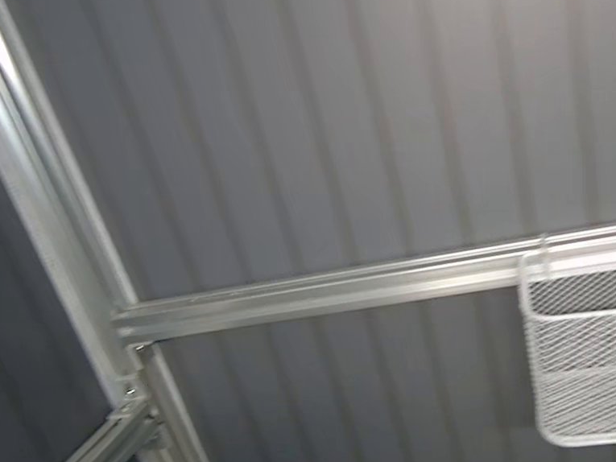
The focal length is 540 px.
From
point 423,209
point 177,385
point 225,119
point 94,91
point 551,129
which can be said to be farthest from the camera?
point 177,385

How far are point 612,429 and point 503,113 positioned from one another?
0.25m

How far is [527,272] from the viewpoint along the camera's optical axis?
423 millimetres

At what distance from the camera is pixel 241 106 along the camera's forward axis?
51.7 cm

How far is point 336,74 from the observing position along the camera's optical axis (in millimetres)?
478

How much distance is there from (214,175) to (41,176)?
0.16m

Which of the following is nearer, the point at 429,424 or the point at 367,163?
the point at 367,163

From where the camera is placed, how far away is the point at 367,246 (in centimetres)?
51.7

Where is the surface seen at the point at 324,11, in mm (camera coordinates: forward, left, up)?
(465, -19, 163)

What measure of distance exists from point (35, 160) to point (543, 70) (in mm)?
460

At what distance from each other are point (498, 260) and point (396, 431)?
227mm

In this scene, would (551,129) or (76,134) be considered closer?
(551,129)

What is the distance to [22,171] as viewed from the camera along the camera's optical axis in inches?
22.46

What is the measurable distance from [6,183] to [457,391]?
1.510ft

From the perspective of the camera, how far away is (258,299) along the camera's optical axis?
55.7 cm

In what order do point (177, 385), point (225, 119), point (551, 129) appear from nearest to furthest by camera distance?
point (551, 129), point (225, 119), point (177, 385)

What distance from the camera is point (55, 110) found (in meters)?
0.58

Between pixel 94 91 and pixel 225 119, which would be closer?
pixel 225 119

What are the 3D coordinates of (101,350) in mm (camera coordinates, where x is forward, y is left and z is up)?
(611, 201, -118)

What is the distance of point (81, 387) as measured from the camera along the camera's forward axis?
0.59 m

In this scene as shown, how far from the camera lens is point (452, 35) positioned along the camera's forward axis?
435 mm

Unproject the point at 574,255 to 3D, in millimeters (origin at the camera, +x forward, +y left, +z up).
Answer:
(431, -230, -19)

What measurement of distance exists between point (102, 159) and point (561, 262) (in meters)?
0.44
